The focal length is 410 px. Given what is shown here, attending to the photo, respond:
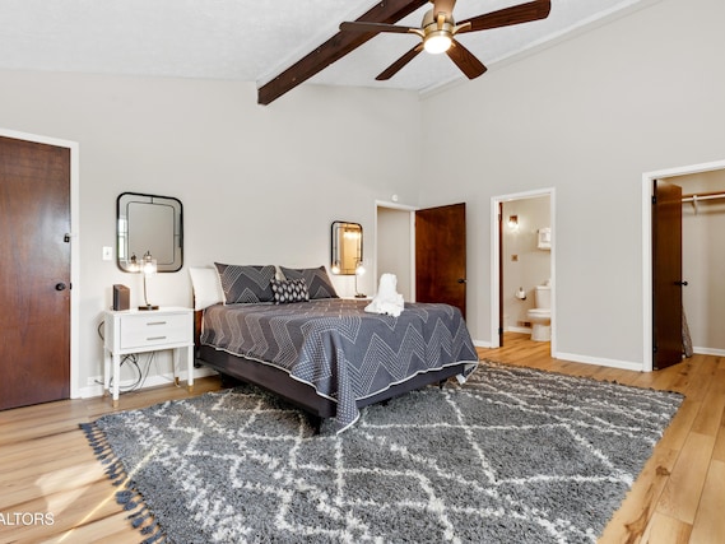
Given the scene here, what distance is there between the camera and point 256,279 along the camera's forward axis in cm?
370

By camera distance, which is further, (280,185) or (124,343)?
(280,185)

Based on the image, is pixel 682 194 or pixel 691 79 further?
pixel 682 194

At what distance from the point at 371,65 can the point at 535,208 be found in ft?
11.7

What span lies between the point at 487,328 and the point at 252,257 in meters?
3.05

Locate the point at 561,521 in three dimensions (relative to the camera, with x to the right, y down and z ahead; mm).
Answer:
(755, 952, 1596)

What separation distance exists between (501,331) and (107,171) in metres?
4.61

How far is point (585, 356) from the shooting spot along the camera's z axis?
14.6ft

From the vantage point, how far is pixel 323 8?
2.86 meters

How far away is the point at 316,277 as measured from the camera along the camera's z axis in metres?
4.23

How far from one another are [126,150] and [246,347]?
1.94 meters

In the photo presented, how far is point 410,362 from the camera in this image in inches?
110

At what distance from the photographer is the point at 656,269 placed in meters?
4.08

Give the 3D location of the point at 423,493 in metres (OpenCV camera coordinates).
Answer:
(0.26, 0.95, 1.78)

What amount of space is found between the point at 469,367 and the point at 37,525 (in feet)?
9.32

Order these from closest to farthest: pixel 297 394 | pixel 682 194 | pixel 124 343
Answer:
pixel 297 394 < pixel 124 343 < pixel 682 194

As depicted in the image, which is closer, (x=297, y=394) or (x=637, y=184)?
(x=297, y=394)

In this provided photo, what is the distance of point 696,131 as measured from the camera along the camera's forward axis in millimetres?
3817

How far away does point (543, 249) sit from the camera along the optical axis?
6.46m

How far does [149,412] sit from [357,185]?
11.4 feet

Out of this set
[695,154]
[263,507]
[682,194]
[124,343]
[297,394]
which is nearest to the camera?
[263,507]

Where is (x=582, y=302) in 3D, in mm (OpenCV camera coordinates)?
(2338, 325, 4465)

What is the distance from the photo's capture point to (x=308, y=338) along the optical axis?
7.81 feet
